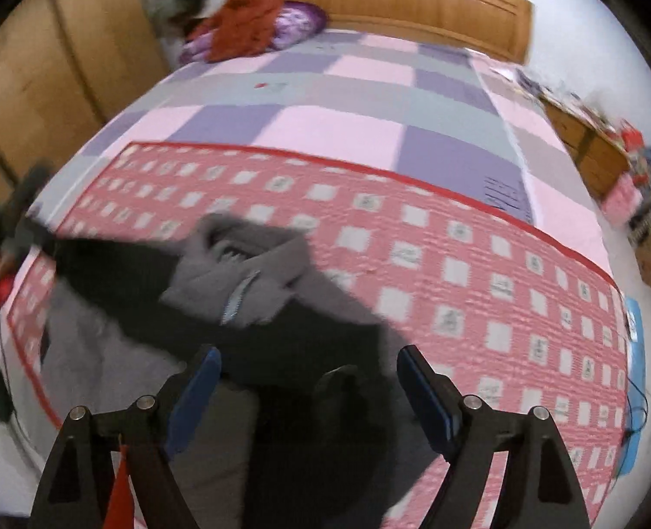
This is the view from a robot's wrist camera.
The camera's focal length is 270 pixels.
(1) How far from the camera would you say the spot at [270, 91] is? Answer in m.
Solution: 0.662
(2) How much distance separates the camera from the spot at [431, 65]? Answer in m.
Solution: 0.823
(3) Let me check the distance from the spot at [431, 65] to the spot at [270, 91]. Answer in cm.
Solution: 70.4
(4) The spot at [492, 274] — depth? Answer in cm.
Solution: 32.7
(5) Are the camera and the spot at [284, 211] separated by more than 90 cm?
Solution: No
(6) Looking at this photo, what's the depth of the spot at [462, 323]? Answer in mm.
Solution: 292
